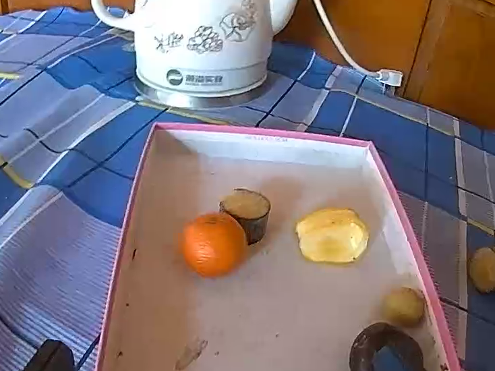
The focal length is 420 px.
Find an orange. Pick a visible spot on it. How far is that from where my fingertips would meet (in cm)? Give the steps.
Where the fingertips would meet: pixel (223, 336), depth ≈ 13.1 cm
Orange: pixel (213, 240), depth ≈ 24.0 cm
Forward = object depth - fingertip depth = 24.0 - 13.1 = 10.9 cm
Right of the fingertips ≈ -0.6 cm
Down from the fingertips ≈ -2.8 cm
Total distance = sqrt(forward^2 + right^2 + down^2) = sqrt(10.9^2 + (-0.6)^2 + (-2.8)^2) = 11.3 cm
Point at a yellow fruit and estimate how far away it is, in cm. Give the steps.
Position in the image: (329, 234)
Edge pixels: (297, 235), (368, 235)
Apparent span = 368 - 297 = 71 px
Real span ≈ 4.8 cm
Distance from the camera = focal length * real span / apparent span = 420 * 4.8 / 71 = 28.4 cm
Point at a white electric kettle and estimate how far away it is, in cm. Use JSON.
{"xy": [206, 17], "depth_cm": 35.5}
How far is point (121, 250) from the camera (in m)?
0.236
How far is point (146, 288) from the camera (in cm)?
25.2
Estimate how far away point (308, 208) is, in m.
0.317
